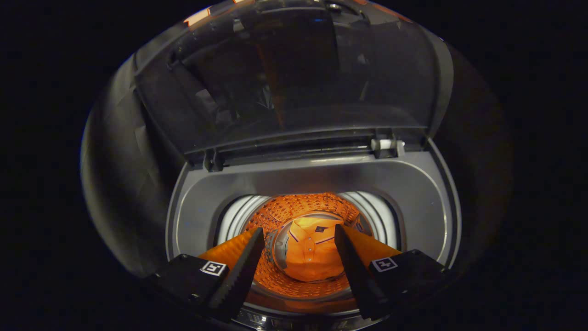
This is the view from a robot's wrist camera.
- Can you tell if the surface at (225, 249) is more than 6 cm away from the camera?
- yes
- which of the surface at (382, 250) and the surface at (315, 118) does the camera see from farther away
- Probably the surface at (315, 118).
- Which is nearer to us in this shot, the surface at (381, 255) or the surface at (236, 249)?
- the surface at (381, 255)
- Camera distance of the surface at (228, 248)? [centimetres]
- Close to 9.7 cm.
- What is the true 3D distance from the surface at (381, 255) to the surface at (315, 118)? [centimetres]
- Best guess: 17.0 cm.
